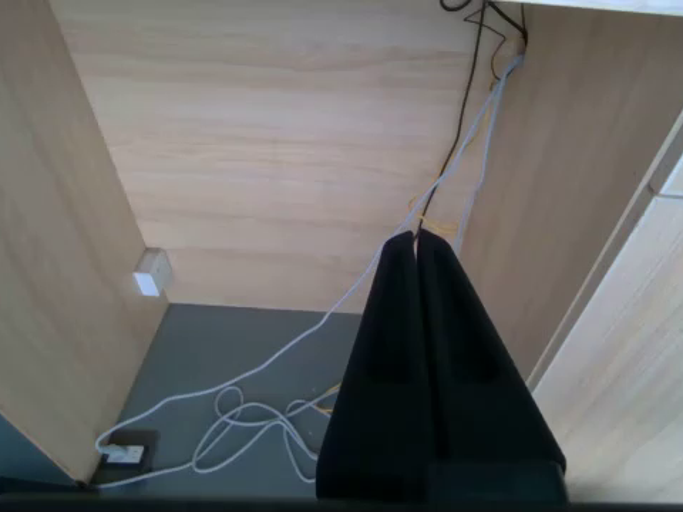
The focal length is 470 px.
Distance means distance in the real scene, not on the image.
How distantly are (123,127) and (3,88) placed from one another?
0.222m

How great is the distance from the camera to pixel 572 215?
19.00 inches

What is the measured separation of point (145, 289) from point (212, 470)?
42.4cm

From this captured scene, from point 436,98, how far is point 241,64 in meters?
0.331

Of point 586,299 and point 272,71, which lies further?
point 272,71

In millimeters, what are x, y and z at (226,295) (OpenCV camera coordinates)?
(-291, 103, 1222)

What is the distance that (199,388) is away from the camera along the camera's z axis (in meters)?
1.083

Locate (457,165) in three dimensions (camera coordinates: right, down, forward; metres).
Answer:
(0.215, -0.166, 0.871)

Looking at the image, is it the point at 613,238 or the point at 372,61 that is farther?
the point at 372,61

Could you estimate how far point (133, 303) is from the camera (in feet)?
3.532

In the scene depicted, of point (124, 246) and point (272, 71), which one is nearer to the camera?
point (272, 71)

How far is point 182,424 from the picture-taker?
3.431 ft

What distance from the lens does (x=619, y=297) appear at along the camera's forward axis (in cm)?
43.4

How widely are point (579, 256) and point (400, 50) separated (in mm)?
467

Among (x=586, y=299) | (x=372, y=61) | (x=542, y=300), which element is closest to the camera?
(x=586, y=299)

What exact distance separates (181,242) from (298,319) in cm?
32.7

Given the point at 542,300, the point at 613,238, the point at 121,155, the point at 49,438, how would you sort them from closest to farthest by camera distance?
the point at 613,238
the point at 542,300
the point at 49,438
the point at 121,155

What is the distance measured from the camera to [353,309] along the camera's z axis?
47.71 inches

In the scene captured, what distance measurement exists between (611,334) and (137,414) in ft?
3.181

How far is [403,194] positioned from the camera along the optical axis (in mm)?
943

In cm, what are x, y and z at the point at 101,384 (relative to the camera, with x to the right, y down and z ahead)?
(-48.3, 26.2, 98.6)

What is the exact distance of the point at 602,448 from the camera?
61.6 centimetres

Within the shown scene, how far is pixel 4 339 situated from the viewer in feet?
2.442
